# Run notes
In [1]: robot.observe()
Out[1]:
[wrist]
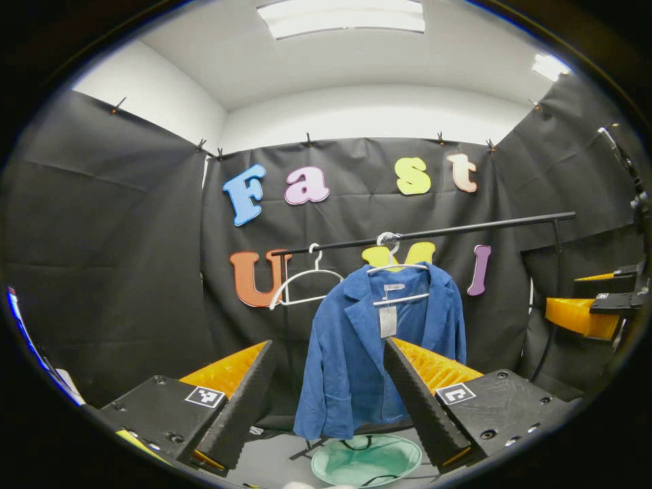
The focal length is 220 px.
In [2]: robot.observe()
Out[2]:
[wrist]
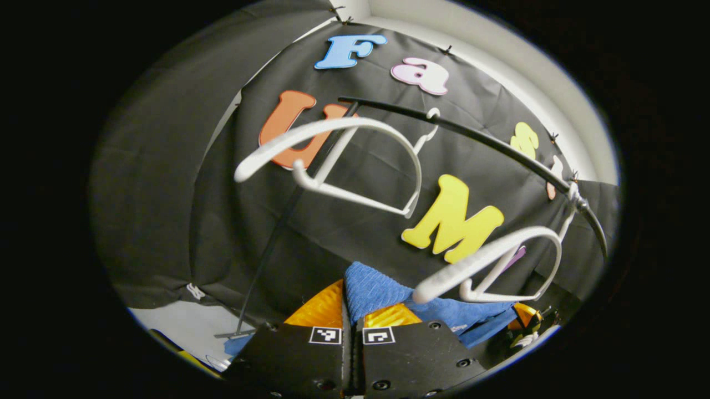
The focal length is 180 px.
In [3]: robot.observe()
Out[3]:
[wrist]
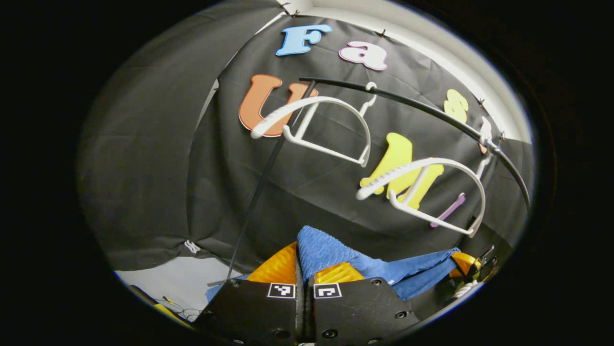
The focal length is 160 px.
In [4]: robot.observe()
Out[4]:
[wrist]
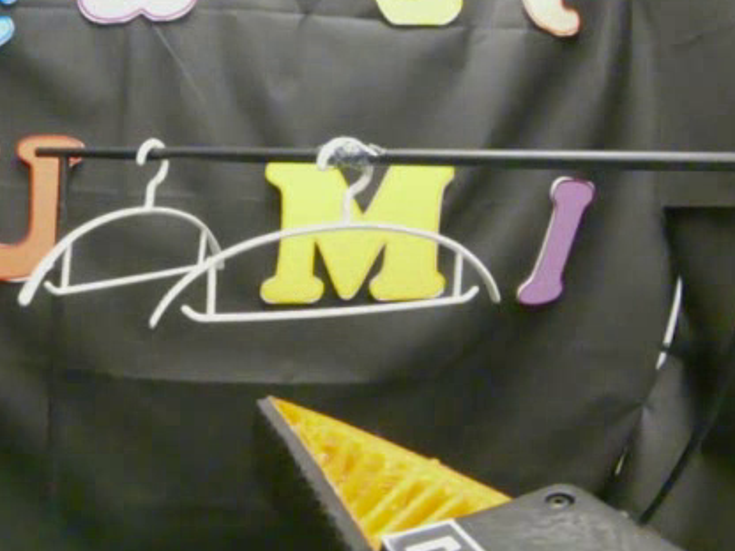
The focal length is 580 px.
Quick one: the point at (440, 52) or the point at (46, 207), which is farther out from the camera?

point at (440, 52)

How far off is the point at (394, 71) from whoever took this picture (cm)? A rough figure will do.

95

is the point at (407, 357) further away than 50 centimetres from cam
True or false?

True.

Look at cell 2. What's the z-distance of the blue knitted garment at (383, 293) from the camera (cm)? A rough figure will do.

10

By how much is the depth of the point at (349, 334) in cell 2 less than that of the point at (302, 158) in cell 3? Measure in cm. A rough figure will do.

49

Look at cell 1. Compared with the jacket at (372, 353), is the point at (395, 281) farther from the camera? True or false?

True.

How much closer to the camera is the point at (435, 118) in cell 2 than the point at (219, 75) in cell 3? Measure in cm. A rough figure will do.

27

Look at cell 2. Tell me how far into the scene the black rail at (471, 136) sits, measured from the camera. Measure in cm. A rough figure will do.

17

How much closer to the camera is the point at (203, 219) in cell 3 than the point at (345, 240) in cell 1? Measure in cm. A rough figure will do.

29

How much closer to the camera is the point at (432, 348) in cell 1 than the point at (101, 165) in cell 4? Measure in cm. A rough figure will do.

38

